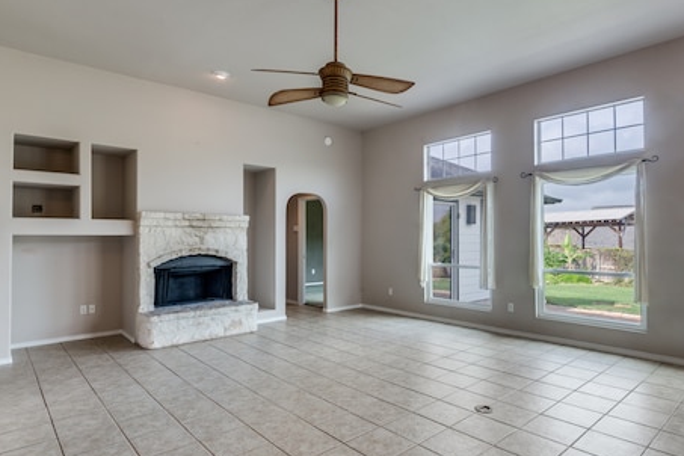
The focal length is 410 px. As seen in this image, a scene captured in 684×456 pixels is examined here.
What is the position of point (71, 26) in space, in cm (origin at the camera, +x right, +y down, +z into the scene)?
(-263, -196, 425)

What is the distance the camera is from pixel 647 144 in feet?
14.7

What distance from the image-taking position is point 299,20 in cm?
407

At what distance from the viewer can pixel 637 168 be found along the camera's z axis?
14.8 feet

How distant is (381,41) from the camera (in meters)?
4.44

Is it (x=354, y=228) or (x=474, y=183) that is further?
(x=354, y=228)

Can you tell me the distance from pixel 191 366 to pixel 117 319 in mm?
2137

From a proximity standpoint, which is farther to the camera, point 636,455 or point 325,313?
point 325,313

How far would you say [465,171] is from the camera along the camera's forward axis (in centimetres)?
640

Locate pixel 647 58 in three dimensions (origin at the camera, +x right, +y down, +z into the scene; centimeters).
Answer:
(337, -187, 450)

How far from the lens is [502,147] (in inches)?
229

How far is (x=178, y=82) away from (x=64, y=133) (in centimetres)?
151

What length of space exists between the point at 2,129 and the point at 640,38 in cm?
687

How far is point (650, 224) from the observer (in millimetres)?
4436

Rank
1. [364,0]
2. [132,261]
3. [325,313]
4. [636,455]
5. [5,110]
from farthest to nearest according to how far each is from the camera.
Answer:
[325,313] > [132,261] > [5,110] > [364,0] > [636,455]

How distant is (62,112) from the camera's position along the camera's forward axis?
505cm

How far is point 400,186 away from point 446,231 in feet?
3.74

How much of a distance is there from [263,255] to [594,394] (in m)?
5.05

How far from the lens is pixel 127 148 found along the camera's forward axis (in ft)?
18.0

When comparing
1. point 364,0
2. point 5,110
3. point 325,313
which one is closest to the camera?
point 364,0

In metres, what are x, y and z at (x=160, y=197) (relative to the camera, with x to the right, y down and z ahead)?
(-2.40, -0.40, 5.66)

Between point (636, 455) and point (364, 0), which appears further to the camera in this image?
point (364, 0)

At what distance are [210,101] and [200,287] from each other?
270cm
